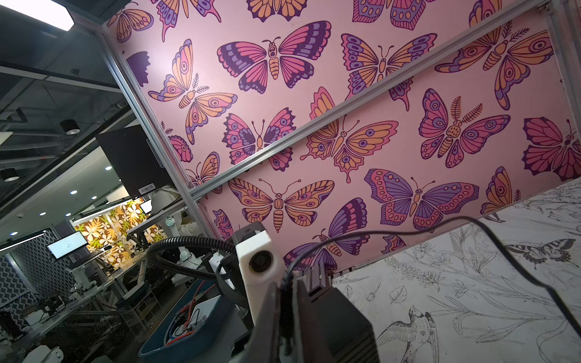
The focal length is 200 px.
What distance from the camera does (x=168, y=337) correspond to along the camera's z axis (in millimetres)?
663

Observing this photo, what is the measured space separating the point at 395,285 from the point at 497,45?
0.583m

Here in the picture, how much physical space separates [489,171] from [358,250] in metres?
0.400

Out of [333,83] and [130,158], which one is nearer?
[333,83]

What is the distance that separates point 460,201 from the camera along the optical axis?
56.8 centimetres

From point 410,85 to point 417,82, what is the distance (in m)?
0.018

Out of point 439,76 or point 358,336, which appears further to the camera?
point 439,76

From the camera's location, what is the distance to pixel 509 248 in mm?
396

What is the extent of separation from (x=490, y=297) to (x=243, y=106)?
2.171ft

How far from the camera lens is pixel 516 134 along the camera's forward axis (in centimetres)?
51.9

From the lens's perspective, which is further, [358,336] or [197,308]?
[197,308]

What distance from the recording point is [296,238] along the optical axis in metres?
0.661

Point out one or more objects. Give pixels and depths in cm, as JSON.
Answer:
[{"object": "black plug", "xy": [285, 299], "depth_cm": 8.8}]

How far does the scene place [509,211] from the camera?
1.542 feet

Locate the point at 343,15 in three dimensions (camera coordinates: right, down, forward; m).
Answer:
(0.149, -0.389, 0.527)

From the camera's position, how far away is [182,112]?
0.640m

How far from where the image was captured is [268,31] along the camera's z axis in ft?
1.848

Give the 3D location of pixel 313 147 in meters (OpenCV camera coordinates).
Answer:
(0.081, -0.080, 0.596)
